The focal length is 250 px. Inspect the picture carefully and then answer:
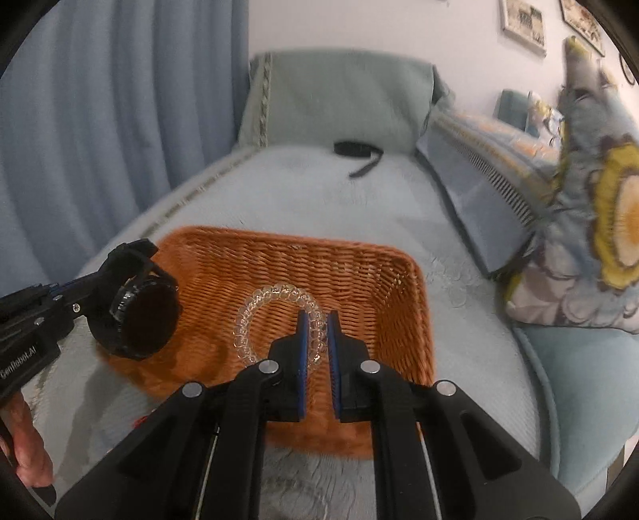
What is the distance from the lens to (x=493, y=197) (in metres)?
0.360

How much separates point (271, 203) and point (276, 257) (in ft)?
0.806

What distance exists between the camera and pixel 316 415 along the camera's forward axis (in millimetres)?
171

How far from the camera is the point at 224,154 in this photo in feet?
3.098

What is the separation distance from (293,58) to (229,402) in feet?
3.705

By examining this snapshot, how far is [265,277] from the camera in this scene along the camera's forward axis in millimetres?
276

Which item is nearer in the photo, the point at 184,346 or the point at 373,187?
the point at 184,346

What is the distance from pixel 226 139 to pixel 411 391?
112.2cm

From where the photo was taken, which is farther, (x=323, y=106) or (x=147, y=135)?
(x=323, y=106)

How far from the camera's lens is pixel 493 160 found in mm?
378

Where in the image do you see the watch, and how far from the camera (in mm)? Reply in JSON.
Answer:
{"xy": [139, 315], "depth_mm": 93}

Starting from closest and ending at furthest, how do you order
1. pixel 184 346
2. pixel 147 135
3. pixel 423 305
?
pixel 423 305 → pixel 184 346 → pixel 147 135

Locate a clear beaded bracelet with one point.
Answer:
(259, 304)

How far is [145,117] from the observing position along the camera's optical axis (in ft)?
1.543

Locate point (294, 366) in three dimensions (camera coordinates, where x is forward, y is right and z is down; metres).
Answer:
(0.083, -0.008, 0.039)

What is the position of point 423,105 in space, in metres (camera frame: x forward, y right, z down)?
(0.775, 0.421, -0.614)

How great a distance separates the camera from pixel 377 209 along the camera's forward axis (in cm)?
47.4

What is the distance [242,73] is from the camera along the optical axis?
2.879 feet

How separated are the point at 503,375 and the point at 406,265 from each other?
185 mm
